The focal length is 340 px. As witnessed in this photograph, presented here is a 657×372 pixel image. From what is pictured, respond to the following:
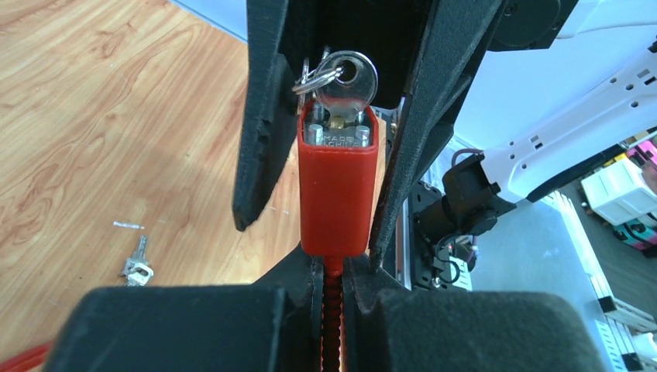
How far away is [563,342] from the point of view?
3.1 centimetres

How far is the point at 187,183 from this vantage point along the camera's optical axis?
37.3cm

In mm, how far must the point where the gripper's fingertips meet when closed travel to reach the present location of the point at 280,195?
288

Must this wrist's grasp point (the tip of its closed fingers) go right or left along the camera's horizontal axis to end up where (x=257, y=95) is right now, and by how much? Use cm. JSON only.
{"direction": "left", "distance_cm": 2.0}

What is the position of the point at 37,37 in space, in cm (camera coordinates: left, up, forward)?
(33.7, 17.2, 37.6)

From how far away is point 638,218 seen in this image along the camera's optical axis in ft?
8.687

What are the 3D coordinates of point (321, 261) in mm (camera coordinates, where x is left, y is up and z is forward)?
(4, -21, 96)

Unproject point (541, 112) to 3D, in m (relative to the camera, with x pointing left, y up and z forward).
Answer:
(-0.432, 0.159, 0.690)

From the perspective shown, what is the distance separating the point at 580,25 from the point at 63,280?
1.380 ft

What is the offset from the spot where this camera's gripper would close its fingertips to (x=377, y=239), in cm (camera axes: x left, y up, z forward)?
(-1.2, 0.5, -5.9)

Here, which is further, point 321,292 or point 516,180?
point 516,180

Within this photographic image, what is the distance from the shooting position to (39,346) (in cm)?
24.3

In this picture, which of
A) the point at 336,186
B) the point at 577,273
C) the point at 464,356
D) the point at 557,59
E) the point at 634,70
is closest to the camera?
the point at 464,356

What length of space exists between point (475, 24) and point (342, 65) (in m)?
0.038

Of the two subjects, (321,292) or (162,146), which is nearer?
(321,292)

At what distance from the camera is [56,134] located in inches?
12.99

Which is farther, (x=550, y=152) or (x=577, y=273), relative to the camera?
(x=577, y=273)

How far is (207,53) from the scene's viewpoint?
0.502 m

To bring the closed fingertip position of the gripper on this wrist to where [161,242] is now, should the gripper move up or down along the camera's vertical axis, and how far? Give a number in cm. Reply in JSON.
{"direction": "down", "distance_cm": 3.4}

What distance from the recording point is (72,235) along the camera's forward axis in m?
0.290

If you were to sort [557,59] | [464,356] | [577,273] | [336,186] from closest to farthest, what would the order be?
[464,356] < [336,186] < [557,59] < [577,273]

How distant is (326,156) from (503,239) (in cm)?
66.8

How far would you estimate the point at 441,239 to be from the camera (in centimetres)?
49.0

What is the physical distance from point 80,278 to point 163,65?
29.6cm

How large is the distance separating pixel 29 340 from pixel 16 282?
0.047m

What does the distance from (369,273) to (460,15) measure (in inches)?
2.80

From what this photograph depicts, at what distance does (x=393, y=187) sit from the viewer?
0.088 metres
